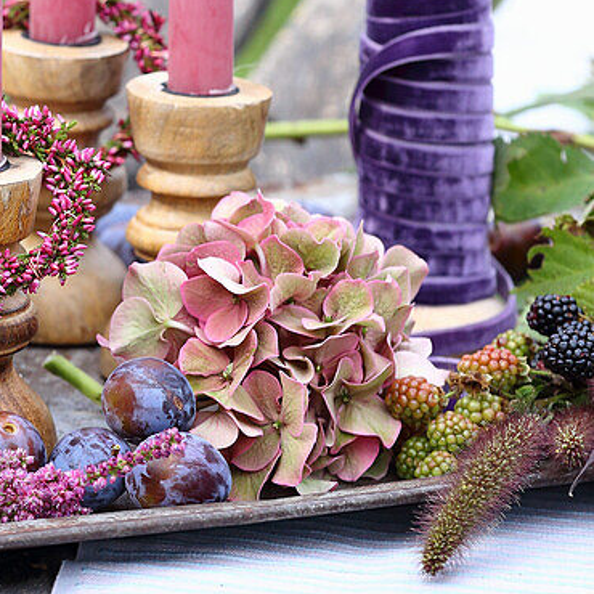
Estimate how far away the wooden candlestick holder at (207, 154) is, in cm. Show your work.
Edge pixels: (151, 73), (151, 259)
True size ≈ 5.9 cm
Size in pixels = 259 − 73 = 186 px
Focal length ≈ 5100 px
Distance from the camera = focal length × true size ÷ size in pixels = 5100 × 5.9 ÷ 186 = 161.8 cm
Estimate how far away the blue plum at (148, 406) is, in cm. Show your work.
Edge pixels: (101, 401), (196, 401)
True size ≈ 2.8 cm
Size in pixels = 196 − 101 = 95 px
Distance from the camera = focal length × true size ÷ size in pixels = 5100 × 2.8 ÷ 95 = 150.3 cm
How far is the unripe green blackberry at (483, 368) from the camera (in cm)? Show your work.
Edge pixels: (456, 364), (526, 374)
True size ≈ 2.1 cm
Size in pixels = √((526 − 456)² + (374 − 364)²) = 71 px
Distance from the camera = focal length × true size ÷ size in pixels = 5100 × 2.1 ÷ 71 = 150.8 cm
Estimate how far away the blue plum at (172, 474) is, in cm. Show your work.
Edge pixels: (125, 476), (231, 477)
True size ≈ 3.1 cm
Size in pixels = √((231 − 125)² + (477 − 476)²) = 106 px
Distance from the camera = focal length × true size ÷ size in pixels = 5100 × 3.1 ÷ 106 = 149.2 cm
